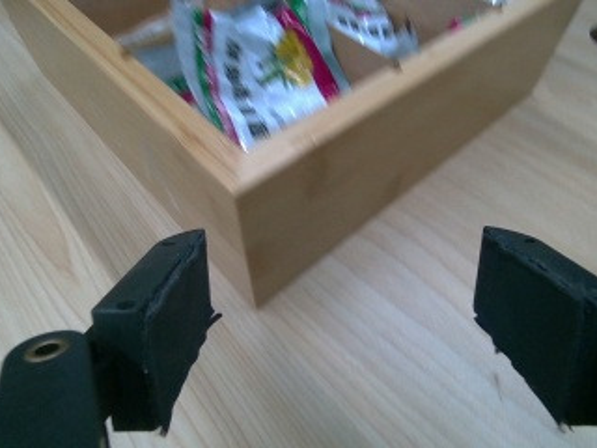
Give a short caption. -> Gripper near a wooden box of packets
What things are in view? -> A wooden box, some shiny printed packets, a light wooden surface and two dark gripper fingers are in view.
between the spot at [573, 333] and the spot at [157, 223] which is further from camera -> spot at [157, 223]
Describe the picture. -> A gripper's dark fingers are either side of the corner of an open wooden box holding colourful printed packets on a light wood surface.
how far is it the spot at [55, 325] to the spot at [157, 223]
Give it in cm. -> 6.0
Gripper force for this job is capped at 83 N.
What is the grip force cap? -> The grip force is capped at 83 N.
Quick one: depth of the spot at [463, 266] in cm? -> 18.2
What's the distance from my viewpoint to the red-and-green packet seen at [258, 64] in cm? -> 16.3
